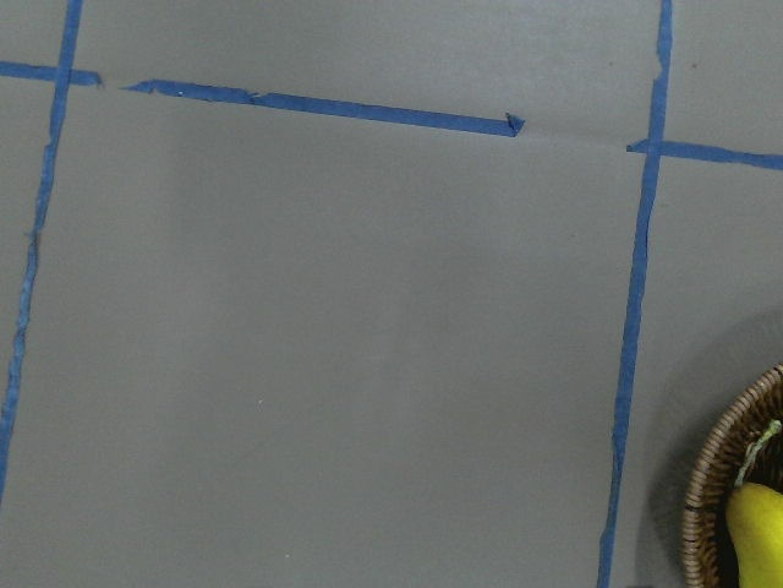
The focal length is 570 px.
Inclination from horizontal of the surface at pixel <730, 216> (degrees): 0
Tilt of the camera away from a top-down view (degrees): 2
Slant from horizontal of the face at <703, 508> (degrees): 43
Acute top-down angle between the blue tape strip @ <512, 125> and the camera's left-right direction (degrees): 6
